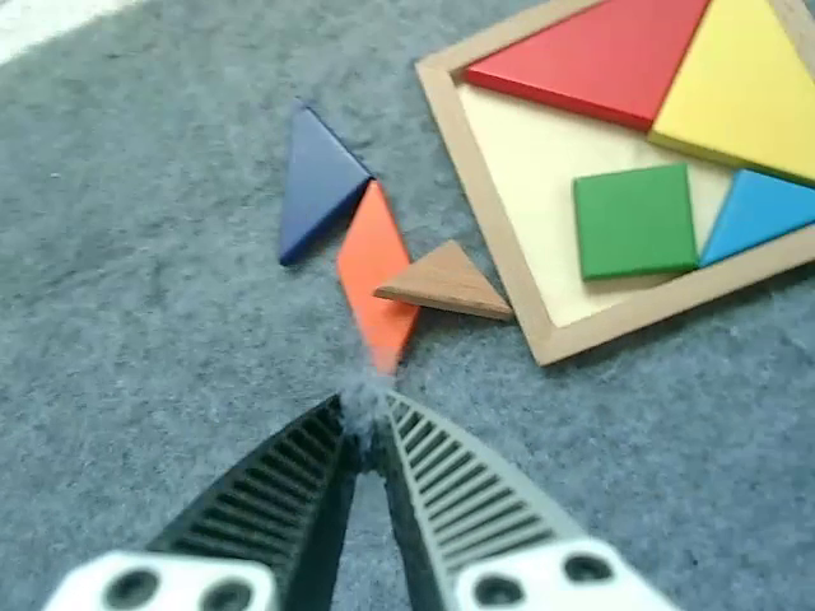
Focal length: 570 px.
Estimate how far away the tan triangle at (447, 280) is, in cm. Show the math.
Actual size ≈ 2.4 cm
Endpoints: (442, 310), (454, 242)
Size in pixels = √((454 − 442)² + (310 − 242)²) = 69 px
Depth = focal length × actual size ÷ size in pixels = 570 × 2.4 ÷ 69 = 19.8 cm
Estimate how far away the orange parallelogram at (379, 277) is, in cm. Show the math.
Actual size ≈ 2.3 cm
Endpoints: (346, 291), (406, 267)
Size in pixels = √((406 − 346)² + (291 − 267)²) = 65 px
Depth = focal length × actual size ÷ size in pixels = 570 × 2.3 ÷ 65 = 20.2 cm
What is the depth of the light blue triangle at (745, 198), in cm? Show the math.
Actual size ≈ 2.2 cm
Endpoints: (736, 175), (763, 242)
Size in pixels = √((763 − 736)² + (242 − 175)²) = 72 px
Depth = focal length × actual size ÷ size in pixels = 570 × 2.2 ÷ 72 = 17.4 cm
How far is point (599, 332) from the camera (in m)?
0.18
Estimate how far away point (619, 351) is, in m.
0.19
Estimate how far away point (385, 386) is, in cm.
12.8
